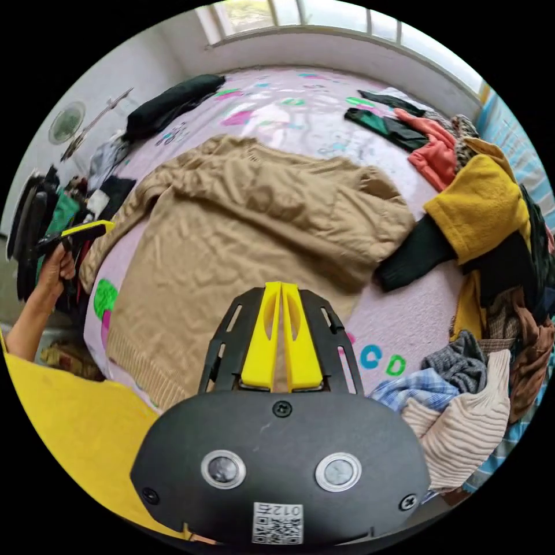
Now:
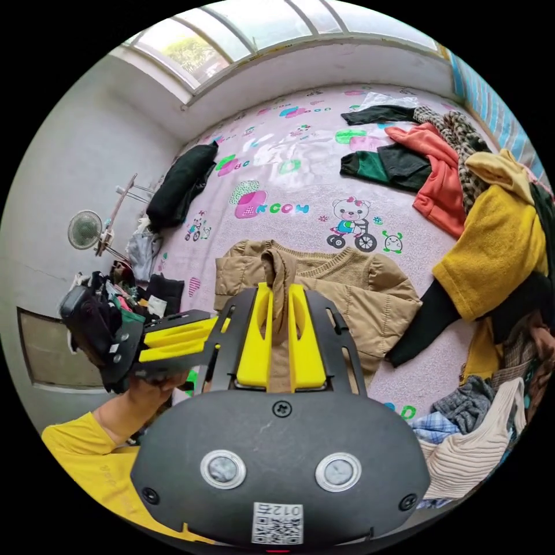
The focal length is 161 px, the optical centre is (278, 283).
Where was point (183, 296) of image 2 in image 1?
[130, 192]
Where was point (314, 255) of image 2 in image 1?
[300, 156]
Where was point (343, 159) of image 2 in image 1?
[349, 109]
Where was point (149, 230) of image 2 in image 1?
[121, 140]
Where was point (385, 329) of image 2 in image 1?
[380, 231]
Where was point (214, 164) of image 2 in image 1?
[215, 92]
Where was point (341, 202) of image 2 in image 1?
[338, 132]
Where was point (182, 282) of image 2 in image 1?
[134, 181]
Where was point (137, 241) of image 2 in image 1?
[104, 150]
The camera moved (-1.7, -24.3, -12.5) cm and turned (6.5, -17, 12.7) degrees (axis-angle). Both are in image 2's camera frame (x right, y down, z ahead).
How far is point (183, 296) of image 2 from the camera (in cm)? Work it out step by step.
Match in image 1: (130, 192)
Lens distortion: too large to triangulate
Depth: about 76.5 cm
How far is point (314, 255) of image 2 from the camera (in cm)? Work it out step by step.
Match in image 1: (300, 156)
Lens distortion: too large to triangulate
Depth: about 51.8 cm
